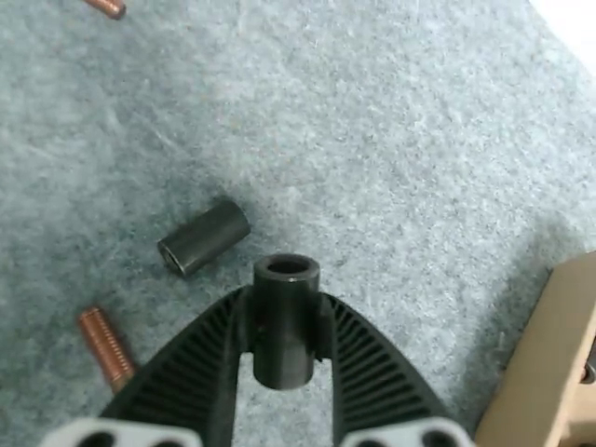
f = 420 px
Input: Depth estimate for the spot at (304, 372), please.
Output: 4.9 inches
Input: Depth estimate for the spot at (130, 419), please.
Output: 3.0 inches
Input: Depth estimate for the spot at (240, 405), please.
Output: 6.3 inches
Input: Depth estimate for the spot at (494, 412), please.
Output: 7.4 inches
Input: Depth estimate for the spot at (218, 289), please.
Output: 6.7 inches
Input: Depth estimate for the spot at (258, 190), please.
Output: 7.6 inches
